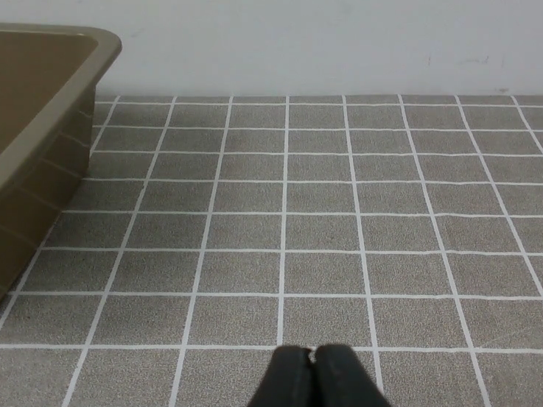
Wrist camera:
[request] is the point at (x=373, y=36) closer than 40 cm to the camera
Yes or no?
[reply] No.
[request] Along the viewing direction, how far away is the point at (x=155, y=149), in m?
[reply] Around 0.503 m.
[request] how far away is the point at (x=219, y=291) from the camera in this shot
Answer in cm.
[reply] Around 36.9 cm.
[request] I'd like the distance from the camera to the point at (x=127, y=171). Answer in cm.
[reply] Around 47.7 cm.
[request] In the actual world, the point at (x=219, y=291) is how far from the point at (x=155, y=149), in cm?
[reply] Around 17.0 cm.
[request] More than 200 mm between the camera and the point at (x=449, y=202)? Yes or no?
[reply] Yes.
